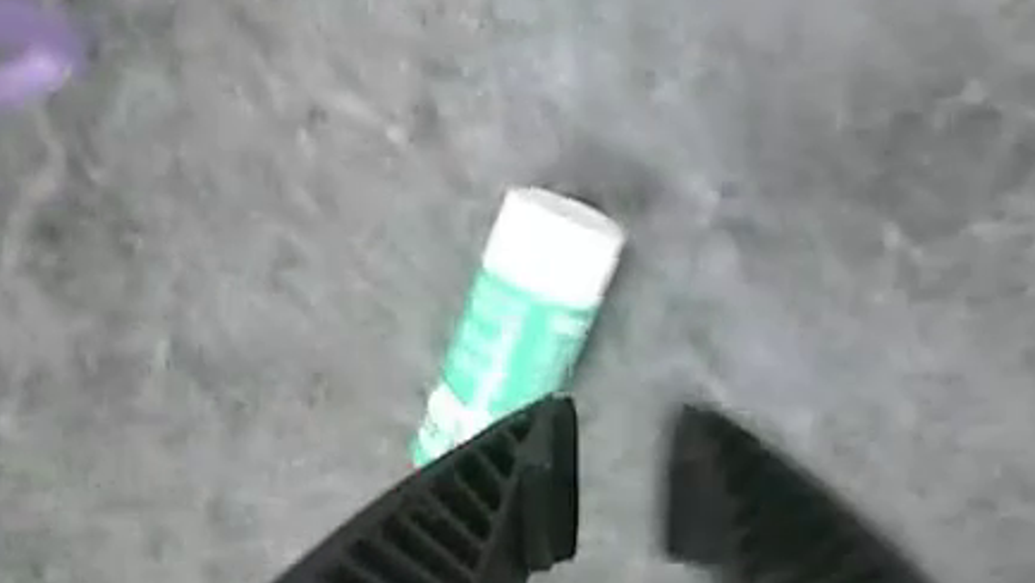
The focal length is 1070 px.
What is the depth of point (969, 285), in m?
0.180
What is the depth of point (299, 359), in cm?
18.9
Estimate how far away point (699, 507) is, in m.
0.115
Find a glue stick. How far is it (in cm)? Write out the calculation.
Position in the image: (522, 314)
Opposite edges: (459, 318), (578, 362)
Span in the image = sqrt((578 - 459)^2 + (362 - 318)^2) = 127 px
Physical span: about 2.1 cm
Depth = focal length * physical span / span in the image = 1070 * 2.1 / 127 = 17.7 cm
